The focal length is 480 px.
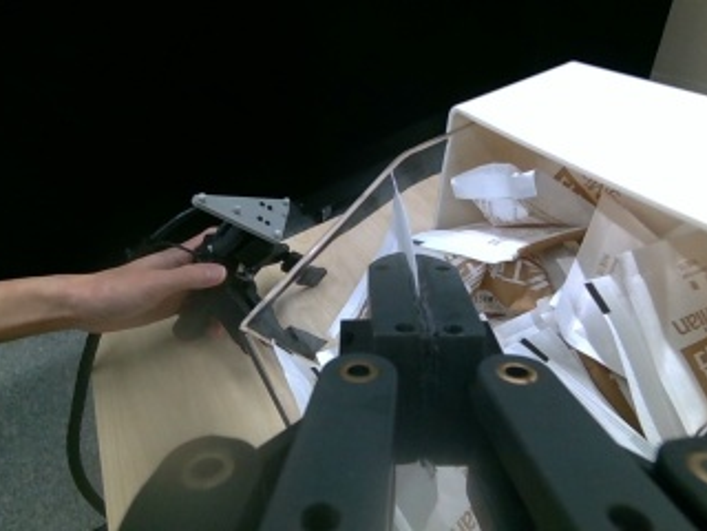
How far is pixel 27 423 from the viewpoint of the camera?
1.30 meters

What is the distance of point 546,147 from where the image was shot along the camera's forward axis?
0.15m

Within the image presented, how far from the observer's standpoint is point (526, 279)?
0.556 ft

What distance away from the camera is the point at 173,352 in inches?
18.30

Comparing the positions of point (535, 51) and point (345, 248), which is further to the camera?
point (535, 51)

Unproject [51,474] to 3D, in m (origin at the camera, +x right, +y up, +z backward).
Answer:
(-0.730, -0.506, -1.175)

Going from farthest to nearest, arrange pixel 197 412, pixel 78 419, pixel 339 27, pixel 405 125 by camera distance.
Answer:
pixel 405 125 > pixel 339 27 > pixel 78 419 > pixel 197 412

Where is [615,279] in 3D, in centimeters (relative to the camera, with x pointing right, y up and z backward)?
(7.5, -0.4, -13.5)

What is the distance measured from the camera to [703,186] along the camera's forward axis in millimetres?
124

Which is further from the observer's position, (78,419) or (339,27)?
(339,27)

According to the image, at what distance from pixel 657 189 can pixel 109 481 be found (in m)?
0.41

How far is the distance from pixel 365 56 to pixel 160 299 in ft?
1.85

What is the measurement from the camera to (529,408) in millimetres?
61

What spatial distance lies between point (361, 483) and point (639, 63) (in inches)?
56.47

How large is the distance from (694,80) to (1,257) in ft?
6.40

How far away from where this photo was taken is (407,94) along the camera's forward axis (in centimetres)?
86.7

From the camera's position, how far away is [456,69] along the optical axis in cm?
89.8
